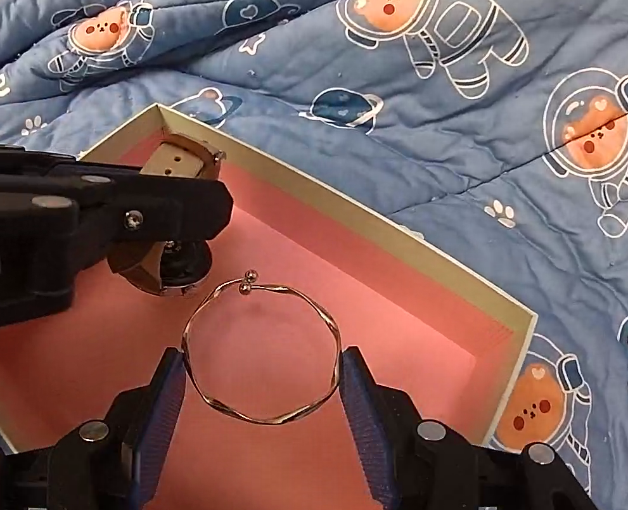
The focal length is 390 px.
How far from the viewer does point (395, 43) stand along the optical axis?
0.656 feet

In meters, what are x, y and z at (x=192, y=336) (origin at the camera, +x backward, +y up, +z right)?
(-0.163, -0.036, -0.053)

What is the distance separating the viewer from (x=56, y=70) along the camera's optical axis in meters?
0.209

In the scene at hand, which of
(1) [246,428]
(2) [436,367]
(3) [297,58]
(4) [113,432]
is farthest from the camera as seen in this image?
(3) [297,58]

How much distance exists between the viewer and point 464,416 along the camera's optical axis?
136mm

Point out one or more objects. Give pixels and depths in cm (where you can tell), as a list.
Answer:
- bracelet (261, 351)
- box (507, 347): 13.8 cm

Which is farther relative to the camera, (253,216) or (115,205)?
(253,216)

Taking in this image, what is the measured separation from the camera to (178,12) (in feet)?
0.691

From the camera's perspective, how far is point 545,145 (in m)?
0.199

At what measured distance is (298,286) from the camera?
0.596ft

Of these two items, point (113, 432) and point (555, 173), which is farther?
point (555, 173)

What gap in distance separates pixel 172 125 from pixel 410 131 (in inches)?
5.68

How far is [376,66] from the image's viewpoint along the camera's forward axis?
0.705ft

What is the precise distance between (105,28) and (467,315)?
281 millimetres

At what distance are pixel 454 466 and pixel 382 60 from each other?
214 millimetres

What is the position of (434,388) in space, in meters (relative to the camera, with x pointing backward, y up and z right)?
(-0.161, -0.059, 0.055)

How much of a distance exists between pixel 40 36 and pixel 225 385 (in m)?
0.285

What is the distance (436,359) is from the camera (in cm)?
16.9
